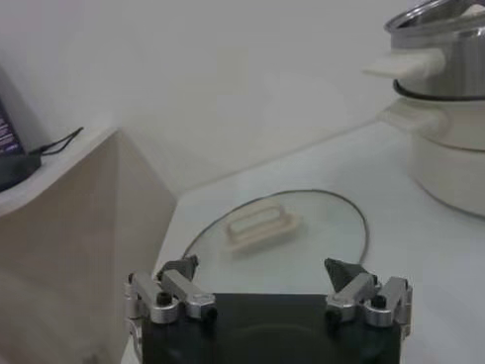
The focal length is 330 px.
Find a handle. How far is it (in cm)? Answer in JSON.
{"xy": [419, 63], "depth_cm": 29.8}
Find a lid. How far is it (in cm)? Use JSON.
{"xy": [262, 249], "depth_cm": 45.5}
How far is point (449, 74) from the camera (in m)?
0.296
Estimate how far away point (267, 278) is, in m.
0.410
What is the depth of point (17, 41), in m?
0.631
